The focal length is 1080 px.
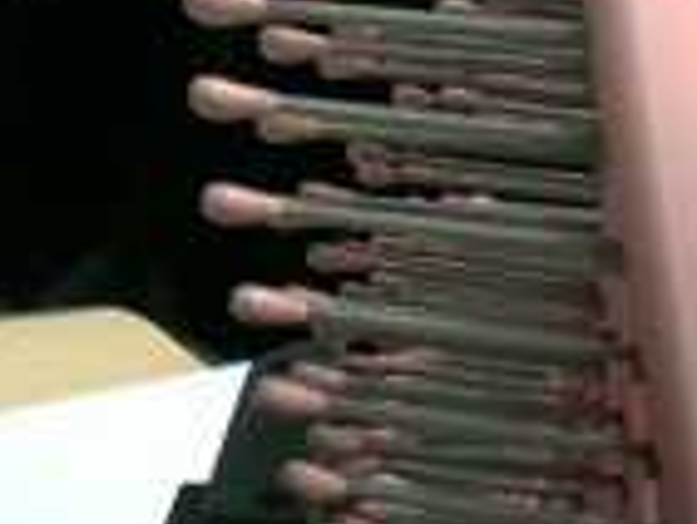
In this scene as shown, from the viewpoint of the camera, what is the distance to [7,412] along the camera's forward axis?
50.2 cm

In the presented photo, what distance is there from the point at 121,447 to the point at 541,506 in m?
0.468

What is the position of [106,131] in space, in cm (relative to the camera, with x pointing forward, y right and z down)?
(164.2, -35.8, -19.1)

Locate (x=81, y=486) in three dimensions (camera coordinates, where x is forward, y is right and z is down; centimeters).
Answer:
(47.5, -11.8, 10.0)

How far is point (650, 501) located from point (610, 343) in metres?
0.010

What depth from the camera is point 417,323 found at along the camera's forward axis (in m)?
0.073

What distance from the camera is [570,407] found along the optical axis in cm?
7.3

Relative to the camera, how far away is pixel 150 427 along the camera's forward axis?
543 millimetres

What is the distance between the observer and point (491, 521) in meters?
0.071

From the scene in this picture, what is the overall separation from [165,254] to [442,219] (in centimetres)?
159.2

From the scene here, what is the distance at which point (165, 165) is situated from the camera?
1619 millimetres

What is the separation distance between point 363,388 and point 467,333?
1.0 centimetres

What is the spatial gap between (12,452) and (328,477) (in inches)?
16.95

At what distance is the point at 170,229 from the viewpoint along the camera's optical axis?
5.356ft

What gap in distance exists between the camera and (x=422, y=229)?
7.5 cm

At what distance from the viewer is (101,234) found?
1.673 meters

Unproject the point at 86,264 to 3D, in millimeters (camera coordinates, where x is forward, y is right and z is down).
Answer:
(1689, -403, 7)

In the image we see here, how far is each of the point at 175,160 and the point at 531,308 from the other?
5.148 ft
